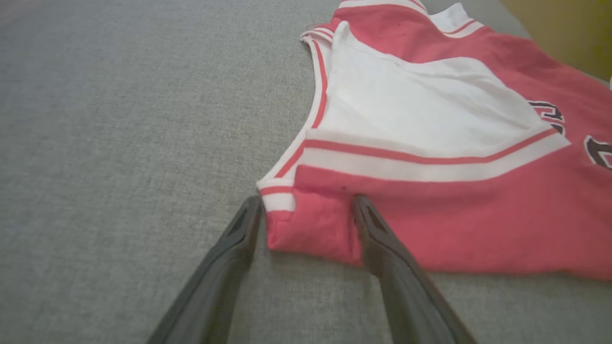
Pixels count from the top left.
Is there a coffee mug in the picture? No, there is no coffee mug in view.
Which sits further from the lens, the point at (181, 117) or the point at (160, 214)? point at (181, 117)
Tell me the distance from the viewpoint to the garment at (430, 143). [cm] No need to be exact. 12
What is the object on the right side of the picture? It is a red and white sleeveless jersey with striped trim.
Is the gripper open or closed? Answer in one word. Open
Estimate the camera's range to the point at (361, 137). [cm] No need to be exact. 11
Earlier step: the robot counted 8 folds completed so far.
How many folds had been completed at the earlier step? The robot had completed 8 folds.
